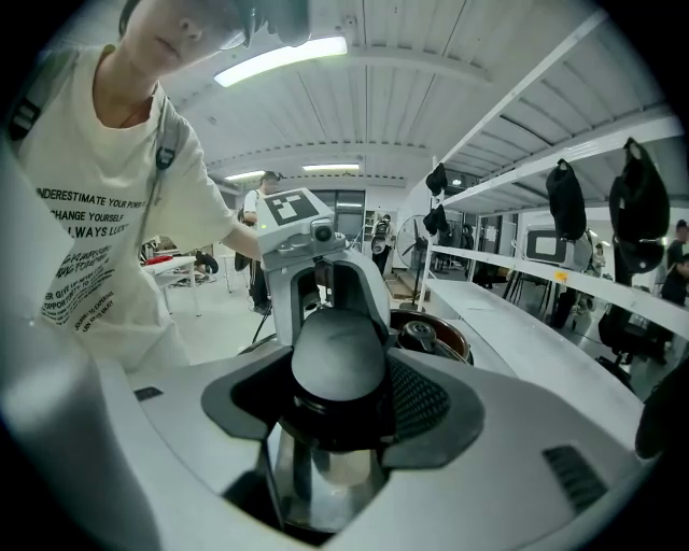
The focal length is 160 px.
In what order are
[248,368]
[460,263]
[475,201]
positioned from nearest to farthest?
[248,368] → [475,201] → [460,263]

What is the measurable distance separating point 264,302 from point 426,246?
7.980 feet

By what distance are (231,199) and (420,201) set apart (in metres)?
5.764

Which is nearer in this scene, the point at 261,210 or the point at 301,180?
the point at 261,210

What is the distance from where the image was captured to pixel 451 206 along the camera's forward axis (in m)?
1.268

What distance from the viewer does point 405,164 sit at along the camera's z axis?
10.822 feet

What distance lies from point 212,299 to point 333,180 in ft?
14.099

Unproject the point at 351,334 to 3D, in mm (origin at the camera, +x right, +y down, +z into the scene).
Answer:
(6, 41, 102)

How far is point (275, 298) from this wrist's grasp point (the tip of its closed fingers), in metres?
0.070

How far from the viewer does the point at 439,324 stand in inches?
13.07

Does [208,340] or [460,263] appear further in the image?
[460,263]

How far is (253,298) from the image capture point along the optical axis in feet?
6.893

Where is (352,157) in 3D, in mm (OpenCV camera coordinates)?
(232, -2525, 3171)

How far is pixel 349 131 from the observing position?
7.621 feet

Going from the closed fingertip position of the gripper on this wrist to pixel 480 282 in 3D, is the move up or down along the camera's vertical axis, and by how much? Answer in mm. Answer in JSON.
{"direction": "down", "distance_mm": 99}

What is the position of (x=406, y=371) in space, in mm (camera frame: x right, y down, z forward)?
(29, 45, 64)

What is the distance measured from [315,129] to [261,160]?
1572mm

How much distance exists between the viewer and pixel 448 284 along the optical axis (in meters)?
1.520

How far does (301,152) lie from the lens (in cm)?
287.0

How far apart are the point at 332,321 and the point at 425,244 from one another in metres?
2.388

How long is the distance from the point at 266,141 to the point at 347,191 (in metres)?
2.583

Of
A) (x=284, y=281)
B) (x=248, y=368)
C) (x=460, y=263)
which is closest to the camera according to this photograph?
(x=248, y=368)

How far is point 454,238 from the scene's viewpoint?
165.75 inches

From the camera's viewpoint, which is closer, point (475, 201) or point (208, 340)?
point (475, 201)

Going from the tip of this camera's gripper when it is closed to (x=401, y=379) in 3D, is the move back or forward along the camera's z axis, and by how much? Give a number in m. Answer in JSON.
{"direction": "back", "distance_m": 0.039}

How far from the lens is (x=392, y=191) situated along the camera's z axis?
4356 millimetres

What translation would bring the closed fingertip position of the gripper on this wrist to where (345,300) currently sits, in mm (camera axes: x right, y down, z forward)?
(11, -15, 101)
